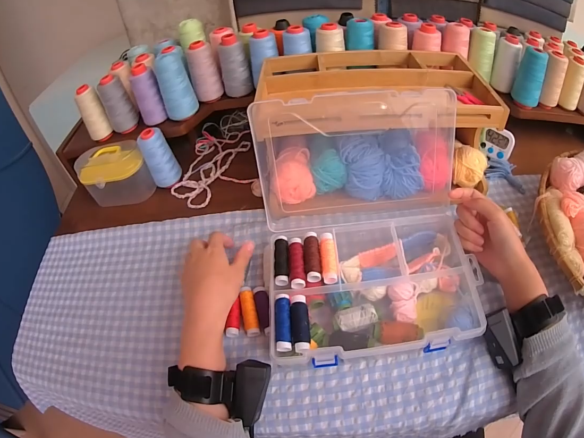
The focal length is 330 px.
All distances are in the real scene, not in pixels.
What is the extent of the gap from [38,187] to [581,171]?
1.554m

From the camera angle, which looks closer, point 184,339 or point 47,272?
point 184,339

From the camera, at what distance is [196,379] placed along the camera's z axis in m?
0.279

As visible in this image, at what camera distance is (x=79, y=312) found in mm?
408

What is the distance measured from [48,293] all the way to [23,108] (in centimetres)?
79.7

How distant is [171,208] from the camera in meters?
0.515

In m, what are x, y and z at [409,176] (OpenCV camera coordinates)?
(0.160, -0.058, 0.423)

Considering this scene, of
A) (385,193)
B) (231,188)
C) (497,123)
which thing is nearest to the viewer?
(497,123)

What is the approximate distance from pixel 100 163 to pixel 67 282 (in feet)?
0.695

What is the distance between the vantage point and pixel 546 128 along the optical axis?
0.542 m

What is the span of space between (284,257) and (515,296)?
279mm

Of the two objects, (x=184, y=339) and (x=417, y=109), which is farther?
(x=417, y=109)

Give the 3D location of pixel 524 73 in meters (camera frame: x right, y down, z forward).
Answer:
(0.383, -0.245, 0.402)

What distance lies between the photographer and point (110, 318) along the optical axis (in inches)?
15.75

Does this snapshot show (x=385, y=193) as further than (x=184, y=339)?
Yes

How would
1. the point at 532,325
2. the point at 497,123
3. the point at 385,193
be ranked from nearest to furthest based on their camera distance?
1. the point at 532,325
2. the point at 497,123
3. the point at 385,193

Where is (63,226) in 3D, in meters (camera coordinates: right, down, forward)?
(-0.462, 0.016, 0.540)

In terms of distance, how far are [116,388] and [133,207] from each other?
309 millimetres

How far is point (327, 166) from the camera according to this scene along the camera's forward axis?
1.414ft

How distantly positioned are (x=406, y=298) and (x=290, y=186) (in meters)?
0.205

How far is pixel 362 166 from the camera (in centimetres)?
42.1

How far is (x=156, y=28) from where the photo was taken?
52.1 centimetres

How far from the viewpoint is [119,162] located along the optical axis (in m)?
0.491
